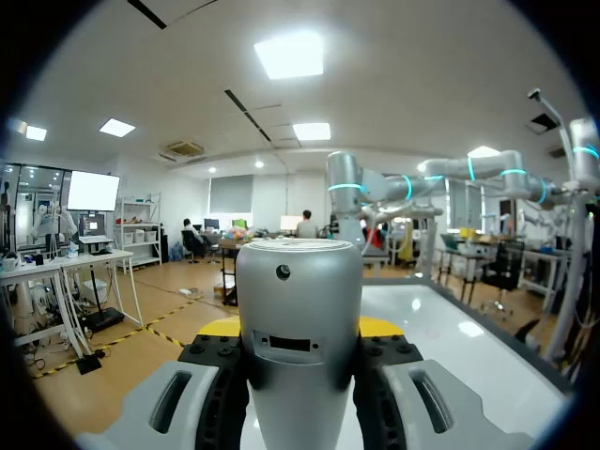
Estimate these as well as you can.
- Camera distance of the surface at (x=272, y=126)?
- About 307 cm from the camera.
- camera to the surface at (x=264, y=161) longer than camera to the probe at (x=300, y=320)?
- Yes.
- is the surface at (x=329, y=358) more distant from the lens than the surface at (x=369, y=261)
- No.
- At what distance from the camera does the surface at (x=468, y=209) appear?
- Roughly 349 cm from the viewpoint.
